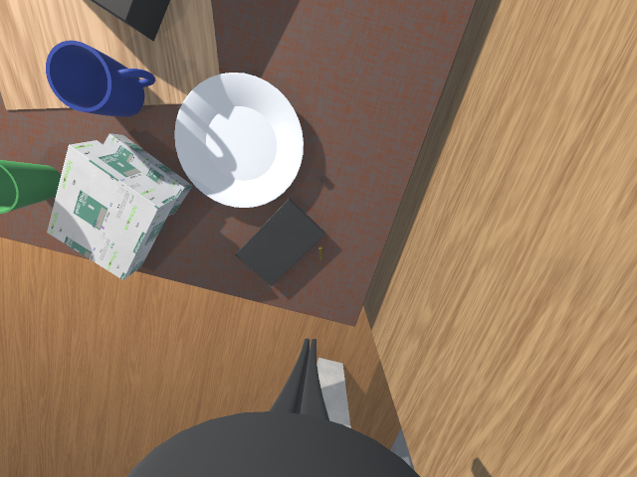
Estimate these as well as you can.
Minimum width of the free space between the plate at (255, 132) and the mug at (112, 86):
4.1 centimeters
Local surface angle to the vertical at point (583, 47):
0 degrees
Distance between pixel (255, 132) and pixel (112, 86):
18.6 centimeters
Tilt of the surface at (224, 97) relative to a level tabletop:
20 degrees
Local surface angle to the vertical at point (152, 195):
15 degrees
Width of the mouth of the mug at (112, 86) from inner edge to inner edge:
7.2 centimeters
